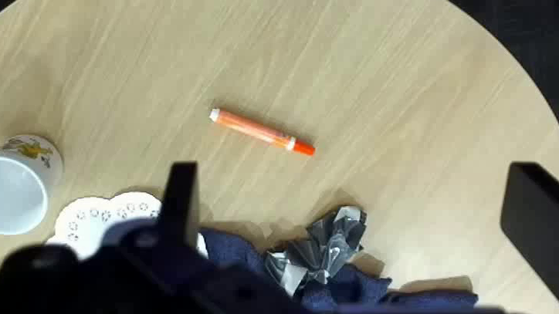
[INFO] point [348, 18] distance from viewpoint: 63.1 cm
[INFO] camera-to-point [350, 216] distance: 72.6 cm
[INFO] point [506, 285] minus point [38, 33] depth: 19.3 cm
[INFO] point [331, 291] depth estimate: 76.7 cm
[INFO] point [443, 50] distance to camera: 65.6 cm
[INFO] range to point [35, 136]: 66.5 cm
